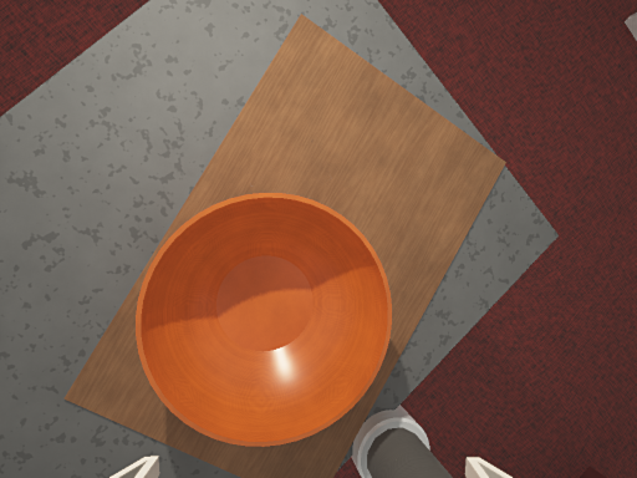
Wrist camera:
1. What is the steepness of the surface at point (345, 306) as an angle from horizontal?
45°
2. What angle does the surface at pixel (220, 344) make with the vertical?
53°
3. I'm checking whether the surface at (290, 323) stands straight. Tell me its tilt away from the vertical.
90°
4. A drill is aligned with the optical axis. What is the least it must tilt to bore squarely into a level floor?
12°
